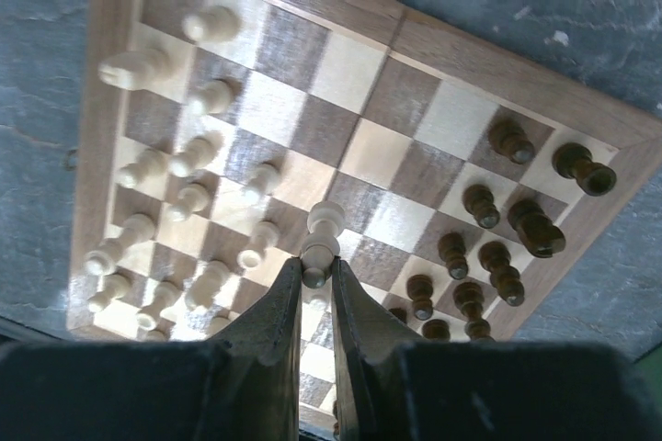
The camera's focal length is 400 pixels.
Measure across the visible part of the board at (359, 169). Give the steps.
Actual size ≈ 31.1 cm
Opposite edges: (78, 169), (654, 171)
Size in the image = √((654 - 78)² + (171 - 169)²) = 576 px
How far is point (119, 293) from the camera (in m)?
0.263
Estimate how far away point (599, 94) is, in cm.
18.1
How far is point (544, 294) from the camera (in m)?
0.232
